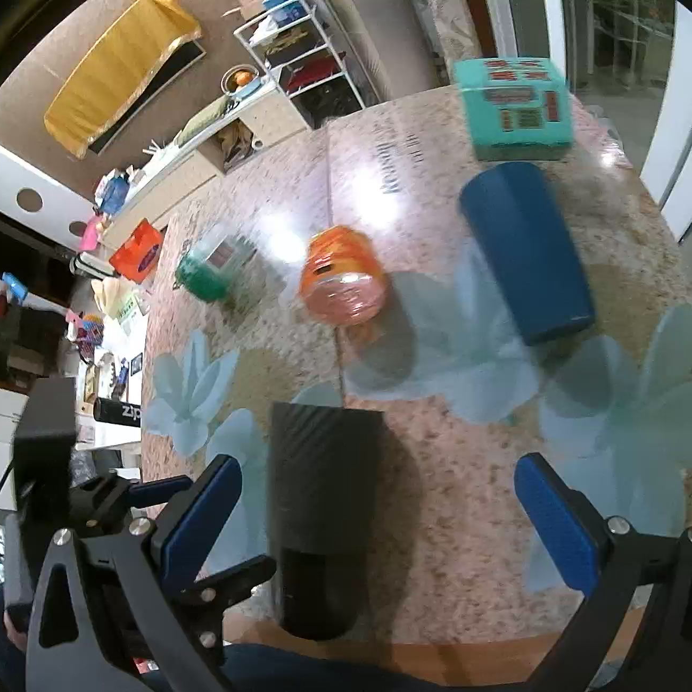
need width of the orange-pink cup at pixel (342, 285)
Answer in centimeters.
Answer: Somewhere near 6.3 centimeters.
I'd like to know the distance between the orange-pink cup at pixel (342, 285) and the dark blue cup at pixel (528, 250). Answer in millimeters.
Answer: Around 124 millimeters, point to point.
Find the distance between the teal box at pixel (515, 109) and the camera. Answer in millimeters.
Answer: Depth: 181 millimeters.
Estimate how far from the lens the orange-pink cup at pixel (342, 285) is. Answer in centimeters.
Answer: Looks like 21.9 centimeters.
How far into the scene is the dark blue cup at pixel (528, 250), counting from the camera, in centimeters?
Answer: Roughly 17.4 centimeters from the viewpoint.
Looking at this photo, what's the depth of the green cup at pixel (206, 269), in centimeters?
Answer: It's 28.7 centimeters away.
